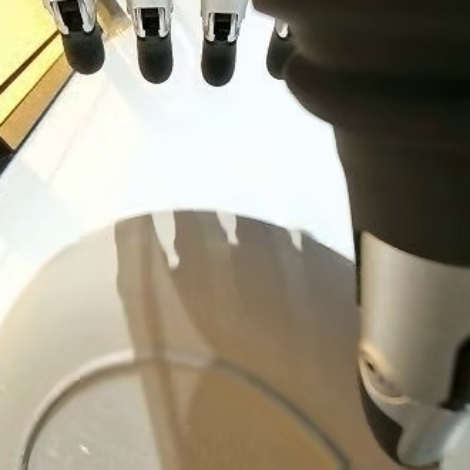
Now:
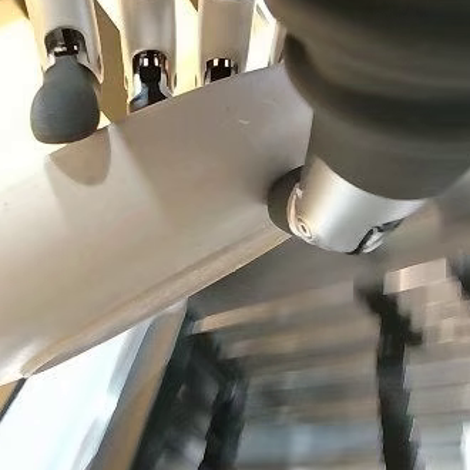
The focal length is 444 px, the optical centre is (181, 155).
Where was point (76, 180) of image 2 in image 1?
moved
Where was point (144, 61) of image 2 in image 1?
moved
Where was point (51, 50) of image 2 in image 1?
moved
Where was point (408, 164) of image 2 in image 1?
on the gripper
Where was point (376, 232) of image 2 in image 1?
on the gripper
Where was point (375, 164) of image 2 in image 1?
on the gripper
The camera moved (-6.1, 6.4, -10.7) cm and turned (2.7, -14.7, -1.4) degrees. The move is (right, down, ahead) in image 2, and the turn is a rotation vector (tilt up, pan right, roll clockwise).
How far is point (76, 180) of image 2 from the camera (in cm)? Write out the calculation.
Match in image 1: it moved, so can't triangulate
Estimated depth ≈ 11.9 cm
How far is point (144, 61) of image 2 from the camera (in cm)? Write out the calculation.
Match in image 1: it moved, so can't triangulate
Estimated depth ≈ 16.5 cm
